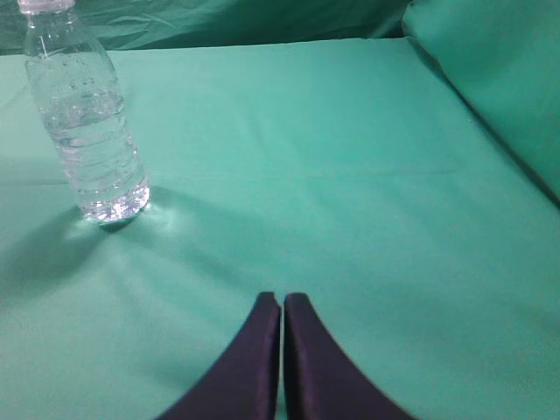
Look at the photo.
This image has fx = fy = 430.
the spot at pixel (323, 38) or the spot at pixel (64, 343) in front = The spot at pixel (64, 343).
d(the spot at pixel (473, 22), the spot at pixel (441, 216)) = 23.9 cm.
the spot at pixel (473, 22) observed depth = 44.8 cm.
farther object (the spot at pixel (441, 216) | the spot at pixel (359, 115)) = The spot at pixel (359, 115).
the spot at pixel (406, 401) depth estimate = 22.7 cm.
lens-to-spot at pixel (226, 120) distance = 47.8 cm.
